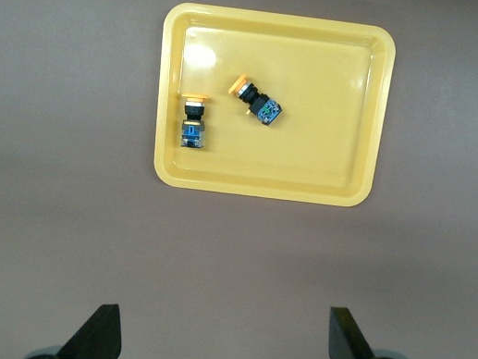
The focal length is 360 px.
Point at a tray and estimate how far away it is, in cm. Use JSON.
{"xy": [324, 108], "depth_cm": 55.2}
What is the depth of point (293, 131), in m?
0.559
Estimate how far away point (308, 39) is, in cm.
53.2
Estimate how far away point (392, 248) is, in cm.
59.0
